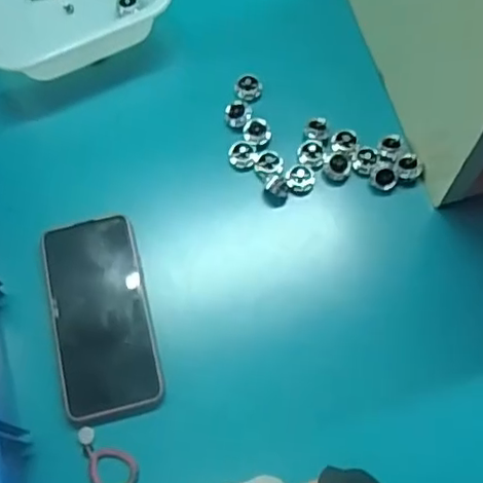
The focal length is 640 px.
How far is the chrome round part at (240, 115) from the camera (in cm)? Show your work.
Opposite edges: (237, 100), (237, 130)
Actual size across the line of sight ≈ 2.8 cm
Size in the image = 130 − 100 = 30 px
Distance from the camera = focal length × actual size / size in the image = 640 × 2.8 / 30 = 59.7 cm
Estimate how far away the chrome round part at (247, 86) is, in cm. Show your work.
Opposite edges: (249, 74), (249, 102)
Actual size across the line of sight ≈ 2.8 cm
Size in the image = 102 − 74 = 28 px
Distance from the camera = focal length × actual size / size in the image = 640 × 2.8 / 28 = 64.0 cm
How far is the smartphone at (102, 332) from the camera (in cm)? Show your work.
Opposite edges: (82, 222), (117, 415)
Actual size across the line of sight ≈ 16.3 cm
Size in the image = √((117 − 82)² + (415 − 222)²) = 196 px
Distance from the camera = focal length × actual size / size in the image = 640 × 16.3 / 196 = 53.2 cm
